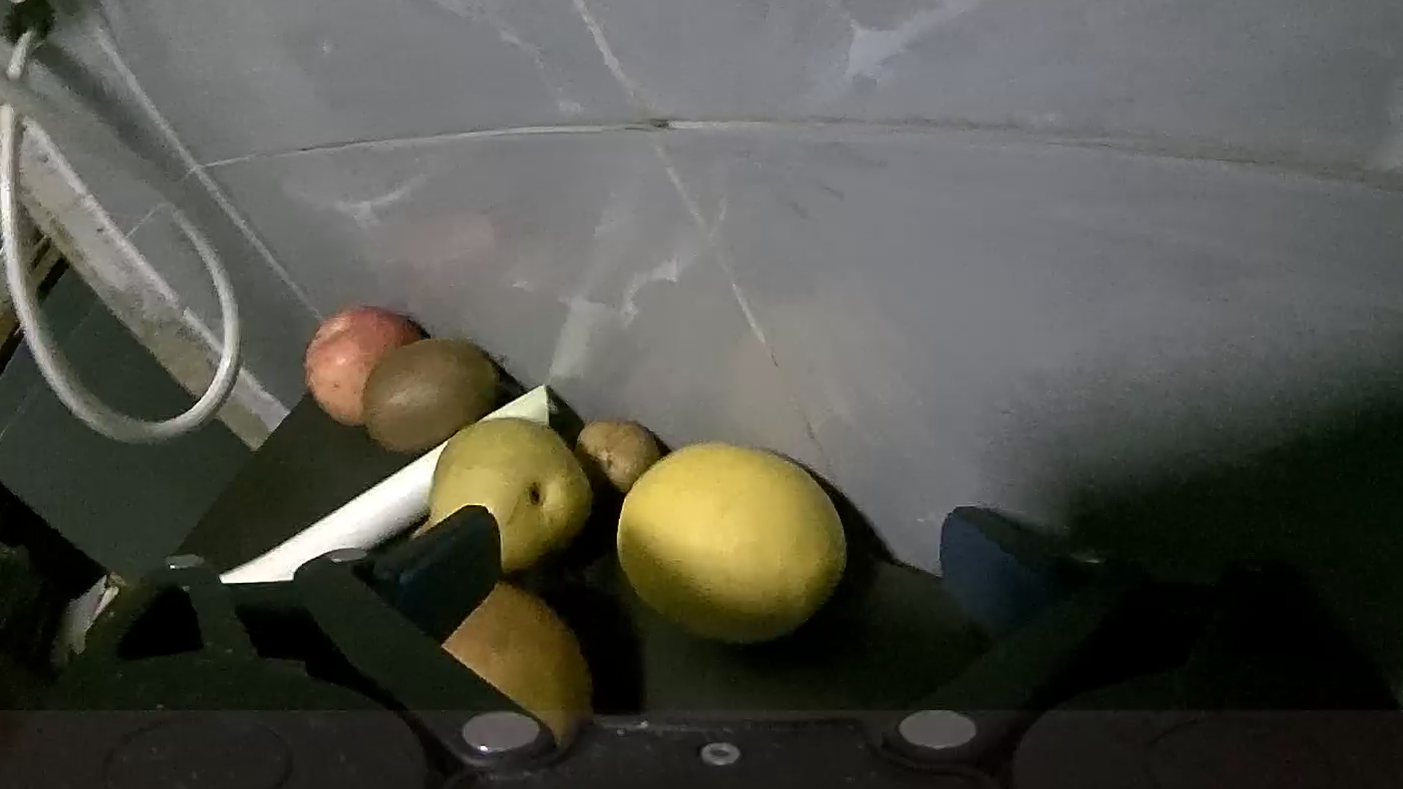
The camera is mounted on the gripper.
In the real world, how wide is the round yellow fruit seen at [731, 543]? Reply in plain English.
Somewhere near 0.060 meters.
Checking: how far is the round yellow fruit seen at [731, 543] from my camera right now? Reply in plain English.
Roughly 0.180 meters.
